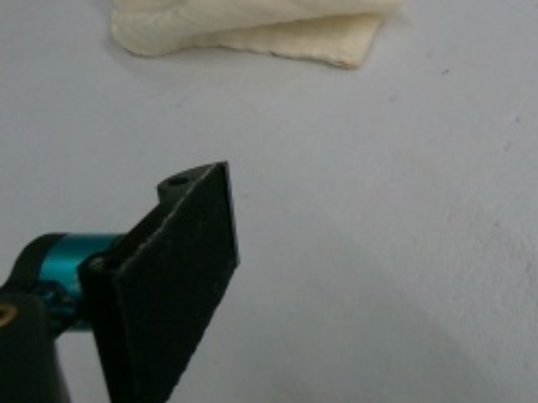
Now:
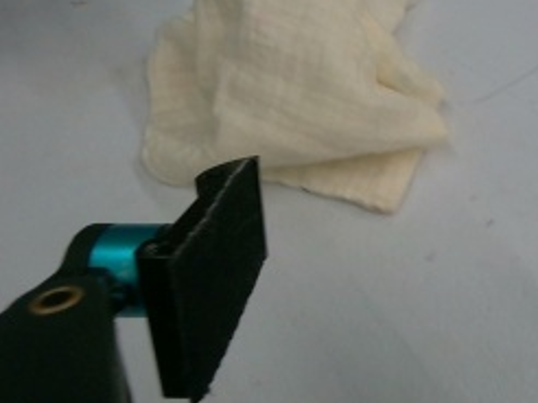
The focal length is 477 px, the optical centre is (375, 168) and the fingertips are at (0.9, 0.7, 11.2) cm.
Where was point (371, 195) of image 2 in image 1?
[337, 51]
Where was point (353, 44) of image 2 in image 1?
out of view
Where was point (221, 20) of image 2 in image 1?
out of view
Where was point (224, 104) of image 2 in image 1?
out of view
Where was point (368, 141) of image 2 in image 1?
out of view
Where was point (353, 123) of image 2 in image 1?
out of view
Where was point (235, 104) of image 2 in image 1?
out of view
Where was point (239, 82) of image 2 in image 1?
out of view
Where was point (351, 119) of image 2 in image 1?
out of view
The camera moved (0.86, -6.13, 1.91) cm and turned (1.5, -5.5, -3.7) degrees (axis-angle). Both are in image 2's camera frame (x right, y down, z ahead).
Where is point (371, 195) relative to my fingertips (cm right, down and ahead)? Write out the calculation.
Same point in image 1: (337, 51)
Lens distortion: small
With the camera's turn undone = (337, 51) rotated by (-1.5, 5.5, 3.7) degrees = (390, 64)
Parallax in y = 64 − 195 = -131 px
Pixels from centre = 64 − 168 = -104 px
Depth = (focal length × move down − pixels from centre × move ahead) / parallax = (477 × (-6.13) − (-104) × 1.91) / (-131) = (-2924.01 − (-198.64)) / (-131) = -2725.37 / (-131) = 20.8 cm
Right of the camera = (x − centre x) × depth / focal length = (371 − 375) × 20.8 / 477 = -0.2 cm
Down from the camera = (y − centre y) × depth / focal length = (195 − 168) × 20.8 / 477 = 1.2 cm
Offset = (right, down, depth) − fingertips = (-0.2, 1.2, 20.8) − (0.9, 0.7, 11.2) = (-1.1, 0.5, 9.6) cm
Would closing now pinch that exact spot? no
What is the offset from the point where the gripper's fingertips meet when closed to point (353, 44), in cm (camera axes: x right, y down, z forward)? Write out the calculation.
Same point in image 1: out of view, so can't triangulate
Depth by eye ≈ 20.0 cm
Right of the camera = (x − centre x) × depth / focal length = (353 − 375) × 20.0 / 477 = -0.9 cm
Down from the camera = (y − centre y) × depth / focal length = (44 − 168) × 20.0 / 477 = -5.2 cm
Offset = (right, down, depth) − fingertips = (-0.9, -5.2, 20.0) − (0.9, 0.7, 11.2) = (-1.8, -5.9, 8.8) cm
Would closing now pinch that exact spot? no
